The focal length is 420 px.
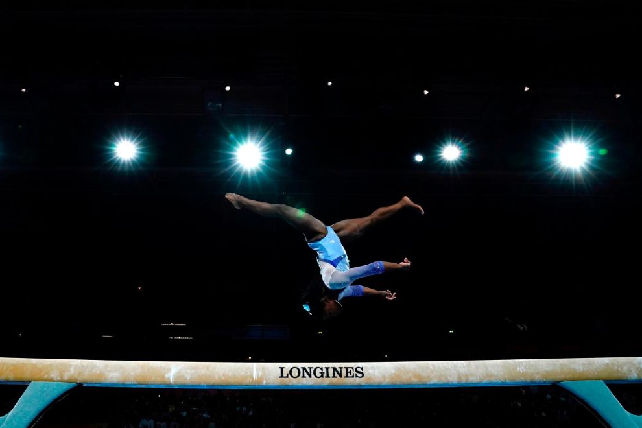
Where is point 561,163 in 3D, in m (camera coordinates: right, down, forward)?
(4.76, -1.00, 8.33)

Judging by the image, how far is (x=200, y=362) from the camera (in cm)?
321

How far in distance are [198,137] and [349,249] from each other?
4.14 m

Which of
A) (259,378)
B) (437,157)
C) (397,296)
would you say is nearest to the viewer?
(259,378)

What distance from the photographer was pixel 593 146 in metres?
7.93

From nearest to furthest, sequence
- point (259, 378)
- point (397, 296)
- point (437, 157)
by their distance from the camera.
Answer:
point (259, 378)
point (437, 157)
point (397, 296)

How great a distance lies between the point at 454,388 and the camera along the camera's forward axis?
10.9 m

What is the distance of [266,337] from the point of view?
1209 cm

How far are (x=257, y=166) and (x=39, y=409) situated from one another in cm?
561

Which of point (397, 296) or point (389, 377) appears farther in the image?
point (397, 296)

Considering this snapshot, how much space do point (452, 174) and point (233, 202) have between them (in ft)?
18.4

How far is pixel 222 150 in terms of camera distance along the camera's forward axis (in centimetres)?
776

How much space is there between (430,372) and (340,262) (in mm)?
1659

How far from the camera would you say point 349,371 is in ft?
11.2

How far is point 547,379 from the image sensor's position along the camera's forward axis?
3.42 m

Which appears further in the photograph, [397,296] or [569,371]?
[397,296]

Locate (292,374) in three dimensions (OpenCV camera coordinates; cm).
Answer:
(-23, 128, 336)

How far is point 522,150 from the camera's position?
804 centimetres

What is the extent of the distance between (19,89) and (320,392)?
923 centimetres

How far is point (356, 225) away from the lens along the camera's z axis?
4.95 meters

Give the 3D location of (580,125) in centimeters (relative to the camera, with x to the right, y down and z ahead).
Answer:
(498, -170, 807)

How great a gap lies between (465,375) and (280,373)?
1.51 m
